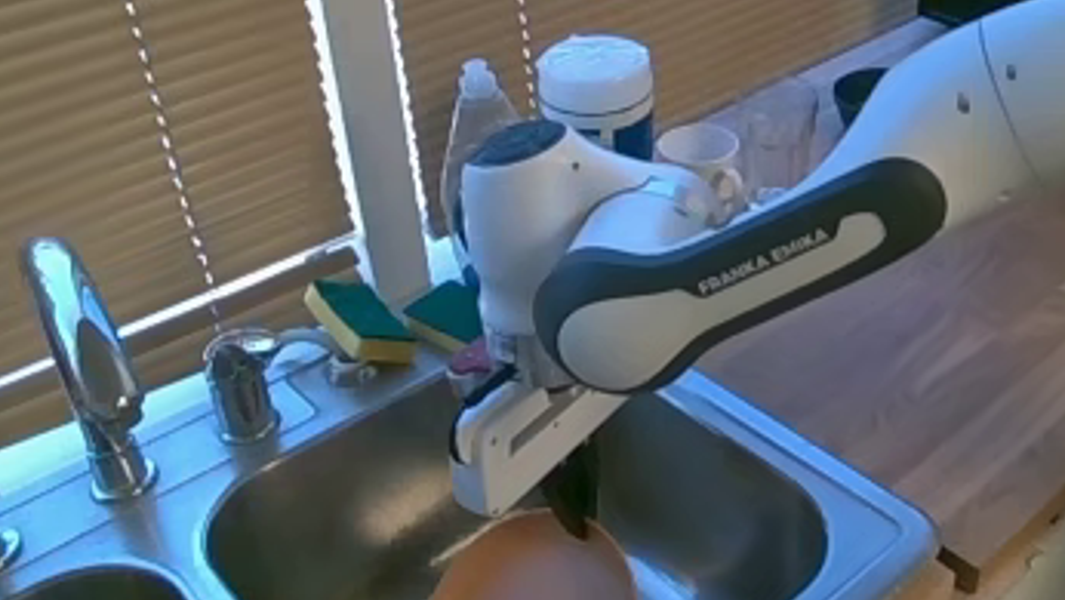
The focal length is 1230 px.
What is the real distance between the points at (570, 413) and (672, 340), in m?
0.214
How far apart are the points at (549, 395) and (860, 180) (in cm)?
31.5
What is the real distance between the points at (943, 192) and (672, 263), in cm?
16.2
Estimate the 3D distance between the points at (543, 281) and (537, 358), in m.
0.062
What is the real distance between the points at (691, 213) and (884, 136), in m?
0.156
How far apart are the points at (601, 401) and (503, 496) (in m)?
0.114
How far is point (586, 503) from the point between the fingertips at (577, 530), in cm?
3.3
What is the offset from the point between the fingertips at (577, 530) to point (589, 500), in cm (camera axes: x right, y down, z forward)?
1.1, -2.8, -1.5
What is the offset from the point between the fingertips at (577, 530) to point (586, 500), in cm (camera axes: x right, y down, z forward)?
0.9, -2.9, -1.9
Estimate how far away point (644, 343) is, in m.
0.730
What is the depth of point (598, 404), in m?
0.943
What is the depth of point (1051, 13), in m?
0.703
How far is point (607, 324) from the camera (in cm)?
72.7
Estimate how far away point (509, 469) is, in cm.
86.7
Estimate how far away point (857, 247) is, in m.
0.709
